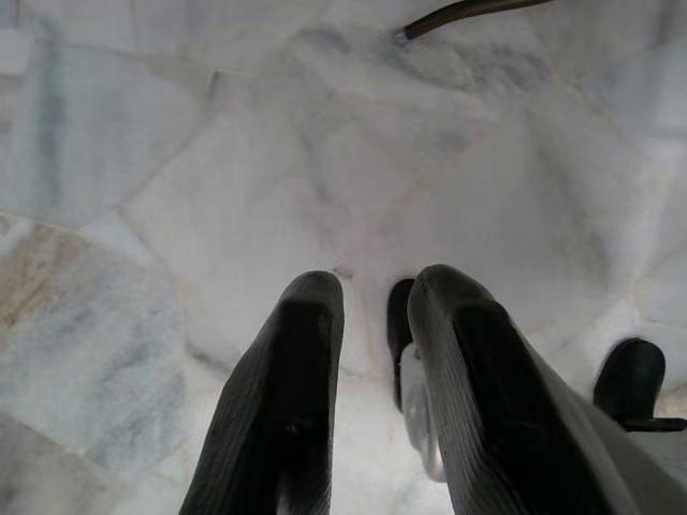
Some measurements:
Quick one: depth of pixel [593, 204]? Approximately 64.1 centimeters.
Quick one: depth of pixel [50, 79]? Approximately 79.5 centimeters.
Quick one: depth of pixel [216, 306]? Approximately 69.0 centimeters.
Quick one: depth of pixel [103, 263]? Approximately 71.8 centimeters.
Quick one: depth of pixel [143, 168]? Approximately 72.2 centimeters.
Quick one: depth of pixel [408, 172]? Approximately 66.9 centimeters.
